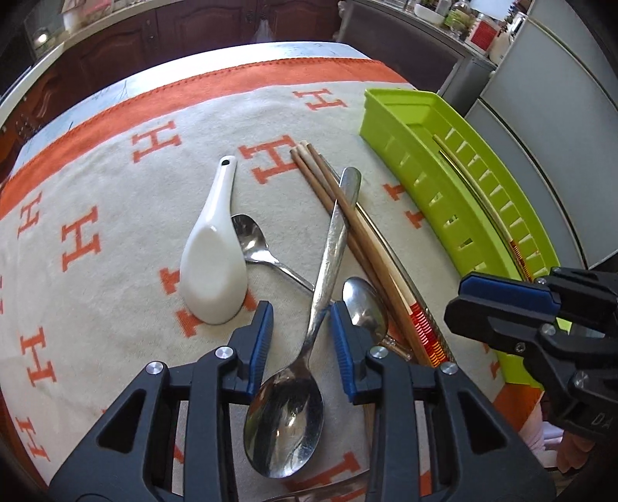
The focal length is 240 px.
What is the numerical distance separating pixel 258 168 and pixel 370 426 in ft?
0.630

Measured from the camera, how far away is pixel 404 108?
206 mm

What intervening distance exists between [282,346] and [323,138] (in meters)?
0.170

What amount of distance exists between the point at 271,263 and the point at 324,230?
42 mm

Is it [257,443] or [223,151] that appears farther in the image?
[223,151]

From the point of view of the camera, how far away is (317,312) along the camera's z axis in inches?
5.10

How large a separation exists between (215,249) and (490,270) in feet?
0.590

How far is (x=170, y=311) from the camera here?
12.0 cm

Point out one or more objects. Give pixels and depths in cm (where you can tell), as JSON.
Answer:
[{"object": "white ceramic spoon", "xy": [214, 270], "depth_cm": 12.0}, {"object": "large metal spoon", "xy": [286, 416], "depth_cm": 8.6}, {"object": "grey fridge", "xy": [541, 115]}, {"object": "small metal spoon", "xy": [251, 239], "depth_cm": 14.4}]

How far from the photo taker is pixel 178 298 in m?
0.124

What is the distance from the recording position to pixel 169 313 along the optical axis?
0.391 feet

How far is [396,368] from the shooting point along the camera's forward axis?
0.223ft

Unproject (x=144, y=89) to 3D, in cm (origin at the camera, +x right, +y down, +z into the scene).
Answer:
(-20.9, -20.3, 21.2)

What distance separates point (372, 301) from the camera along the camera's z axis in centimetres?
13.5

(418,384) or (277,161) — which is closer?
(418,384)

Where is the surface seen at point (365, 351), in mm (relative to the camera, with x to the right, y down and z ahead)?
(24, 41, 81)

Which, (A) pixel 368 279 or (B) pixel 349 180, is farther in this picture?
(B) pixel 349 180

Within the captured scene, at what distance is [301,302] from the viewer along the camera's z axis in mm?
135
